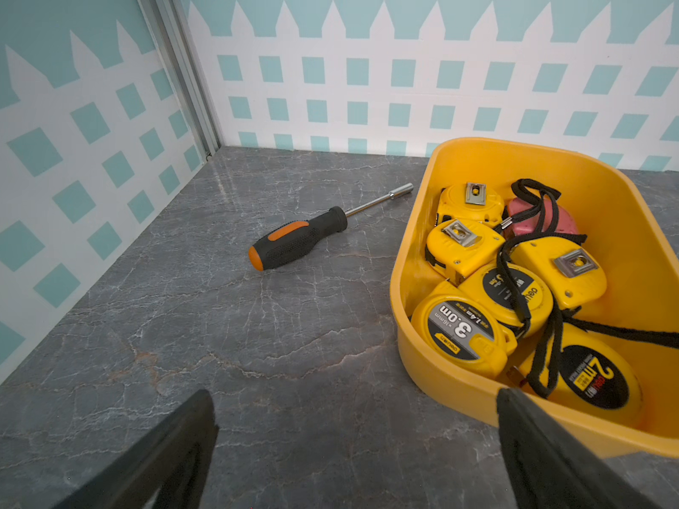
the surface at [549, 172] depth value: 0.270 m.
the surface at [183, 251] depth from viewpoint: 0.294 m.
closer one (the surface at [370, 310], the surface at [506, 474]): The surface at [506, 474].
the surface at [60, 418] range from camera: 0.193 m.
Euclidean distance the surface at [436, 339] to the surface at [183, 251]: 0.254 m.
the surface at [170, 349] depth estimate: 0.220 m.
